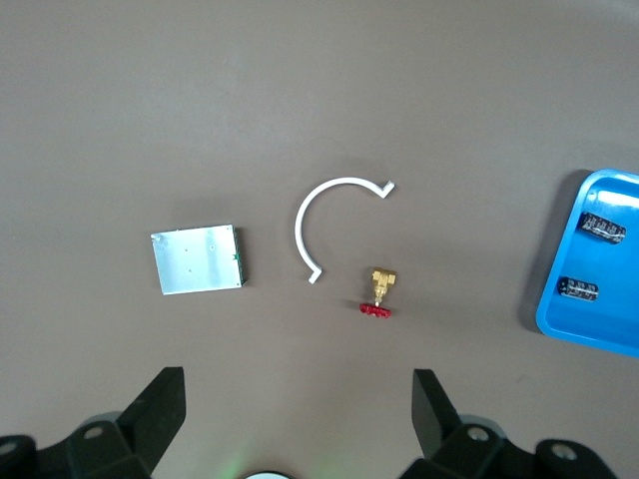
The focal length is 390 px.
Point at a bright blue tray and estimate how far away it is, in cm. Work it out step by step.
Position in the image: (604, 323)
Edges: (587, 178), (587, 344)
Size in pixels = 344 - 178 = 166 px
Physical size: about 25.7 cm
Depth = focal length * physical size / size in pixels = 390 * 25.7 / 166 = 60.4 cm
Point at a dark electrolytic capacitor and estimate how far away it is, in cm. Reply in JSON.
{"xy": [569, 286], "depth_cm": 58.6}
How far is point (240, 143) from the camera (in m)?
0.602
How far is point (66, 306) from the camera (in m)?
0.661
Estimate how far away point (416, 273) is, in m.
0.622
